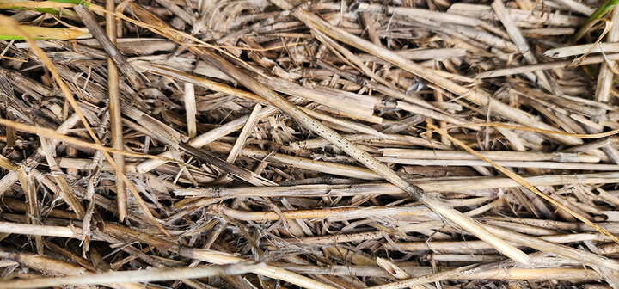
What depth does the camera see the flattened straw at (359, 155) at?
19.2 cm.
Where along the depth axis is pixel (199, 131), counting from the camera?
19.7 cm.
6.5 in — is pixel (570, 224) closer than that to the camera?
Nope.
